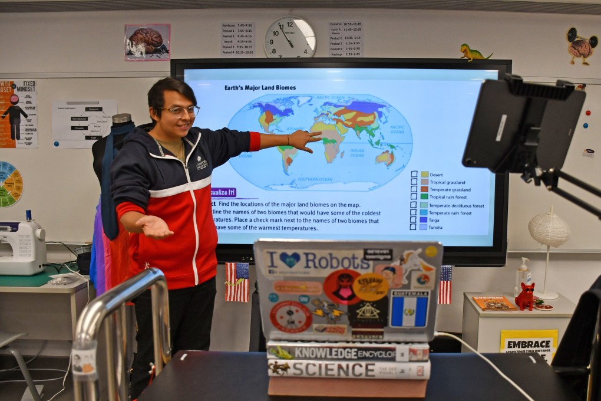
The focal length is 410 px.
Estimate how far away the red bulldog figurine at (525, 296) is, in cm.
223.6
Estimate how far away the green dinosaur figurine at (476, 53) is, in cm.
260.5
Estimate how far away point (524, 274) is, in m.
2.361
